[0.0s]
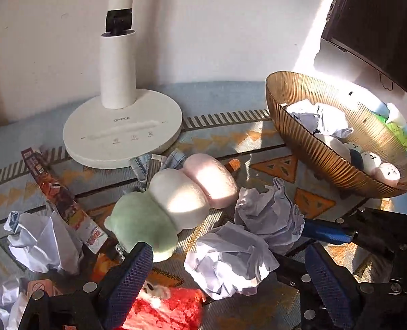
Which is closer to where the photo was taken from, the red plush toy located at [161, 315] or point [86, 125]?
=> The red plush toy located at [161, 315].
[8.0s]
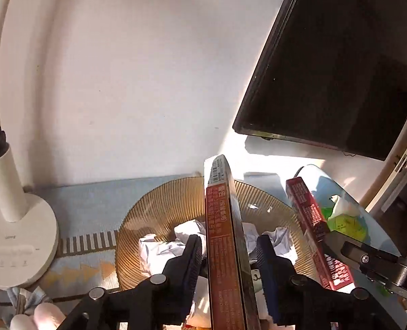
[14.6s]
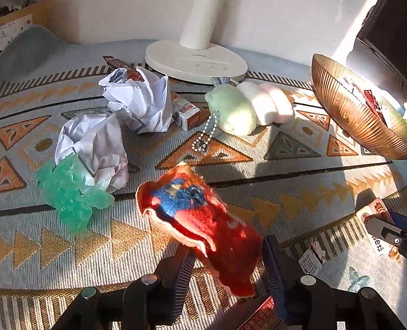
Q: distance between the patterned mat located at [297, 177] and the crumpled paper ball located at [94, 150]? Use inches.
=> 6.7 inches.
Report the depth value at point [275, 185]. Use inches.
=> 6.7 inches.
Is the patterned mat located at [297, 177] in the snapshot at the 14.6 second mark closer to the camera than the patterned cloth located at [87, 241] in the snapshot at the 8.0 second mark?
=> Yes.
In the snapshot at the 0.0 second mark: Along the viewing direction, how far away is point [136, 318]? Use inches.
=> 3.8 inches.
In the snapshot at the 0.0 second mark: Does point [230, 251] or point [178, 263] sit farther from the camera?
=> Point [178, 263].
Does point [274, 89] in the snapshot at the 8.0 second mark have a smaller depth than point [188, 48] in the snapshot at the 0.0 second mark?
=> Yes.
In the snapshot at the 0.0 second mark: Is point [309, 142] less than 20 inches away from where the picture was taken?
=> Yes.
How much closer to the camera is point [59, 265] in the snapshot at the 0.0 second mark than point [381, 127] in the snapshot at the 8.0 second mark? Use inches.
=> 14.4 inches.
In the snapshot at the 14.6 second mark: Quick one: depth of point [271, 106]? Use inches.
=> 7.7 inches.
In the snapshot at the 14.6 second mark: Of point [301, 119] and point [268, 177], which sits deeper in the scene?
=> Point [301, 119].
